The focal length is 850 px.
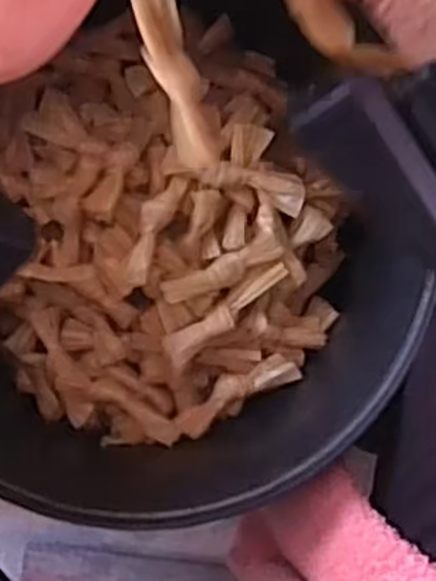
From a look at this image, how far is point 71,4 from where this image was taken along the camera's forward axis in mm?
222

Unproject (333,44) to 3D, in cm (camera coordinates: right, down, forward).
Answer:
(4.0, -8.5, 29.0)

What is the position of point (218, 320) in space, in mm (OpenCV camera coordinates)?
(0, 17, 510)

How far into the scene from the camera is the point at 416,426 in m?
0.404

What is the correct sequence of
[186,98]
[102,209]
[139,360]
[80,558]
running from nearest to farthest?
[186,98] < [102,209] < [139,360] < [80,558]

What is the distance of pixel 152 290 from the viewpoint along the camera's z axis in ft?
1.652

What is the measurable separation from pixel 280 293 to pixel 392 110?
0.943ft

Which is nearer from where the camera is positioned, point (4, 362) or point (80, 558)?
point (4, 362)

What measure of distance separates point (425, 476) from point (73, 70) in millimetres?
346

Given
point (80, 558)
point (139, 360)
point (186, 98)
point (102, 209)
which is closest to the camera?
point (186, 98)

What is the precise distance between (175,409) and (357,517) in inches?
6.25

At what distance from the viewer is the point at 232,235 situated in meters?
0.511

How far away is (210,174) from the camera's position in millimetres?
501

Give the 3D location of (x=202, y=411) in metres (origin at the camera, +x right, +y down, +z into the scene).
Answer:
(-0.010, 0.073, 0.535)

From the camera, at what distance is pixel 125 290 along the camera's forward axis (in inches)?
19.96

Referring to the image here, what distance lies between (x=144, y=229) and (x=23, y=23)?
27.9 cm

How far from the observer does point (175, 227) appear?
51.6cm

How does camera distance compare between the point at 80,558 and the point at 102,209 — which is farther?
the point at 80,558

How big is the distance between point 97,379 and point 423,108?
0.321m

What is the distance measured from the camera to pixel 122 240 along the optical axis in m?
0.500

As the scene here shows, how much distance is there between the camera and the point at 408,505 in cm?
40.3

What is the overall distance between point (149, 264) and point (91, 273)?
0.037m
